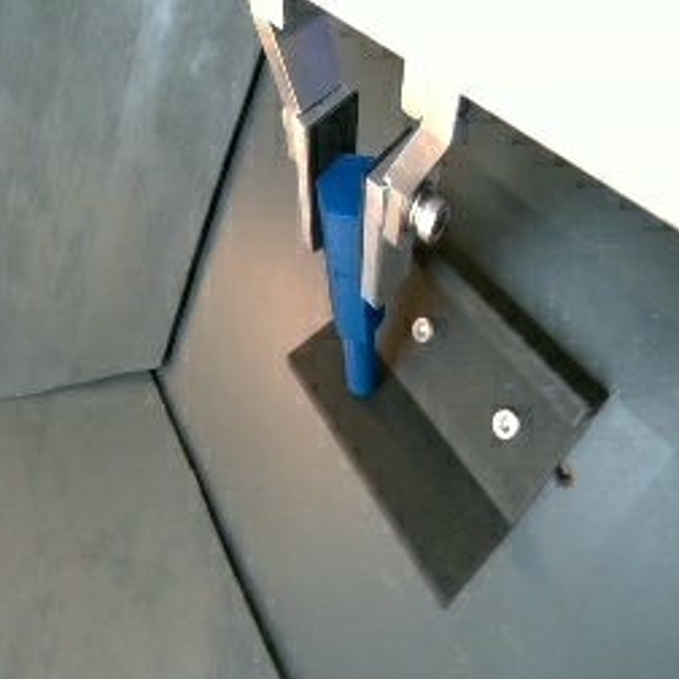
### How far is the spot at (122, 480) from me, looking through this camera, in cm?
Roughly 34.8 cm.

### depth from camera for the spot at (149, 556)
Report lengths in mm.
Approximately 319 mm.

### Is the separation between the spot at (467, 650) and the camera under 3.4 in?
No.

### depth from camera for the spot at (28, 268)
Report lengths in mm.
352 mm or so.

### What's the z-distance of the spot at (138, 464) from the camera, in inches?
Estimated at 13.9 in.

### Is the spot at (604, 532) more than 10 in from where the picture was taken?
No.

